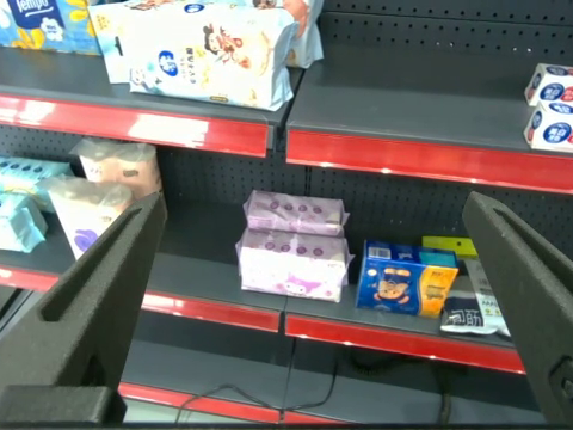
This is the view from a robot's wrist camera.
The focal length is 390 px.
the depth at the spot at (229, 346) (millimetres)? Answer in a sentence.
Along the camera's viewing axis, the spot at (229, 346) is 1050 mm out.
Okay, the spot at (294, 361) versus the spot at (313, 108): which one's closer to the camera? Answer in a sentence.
From the camera's viewpoint, the closer of the spot at (294, 361) and the spot at (313, 108) is the spot at (313, 108).
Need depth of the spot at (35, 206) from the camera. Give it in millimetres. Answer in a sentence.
The spot at (35, 206) appears at a camera distance of 829 mm.
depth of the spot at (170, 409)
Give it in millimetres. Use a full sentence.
The distance from the camera to the spot at (170, 409) comes out to 997 mm.
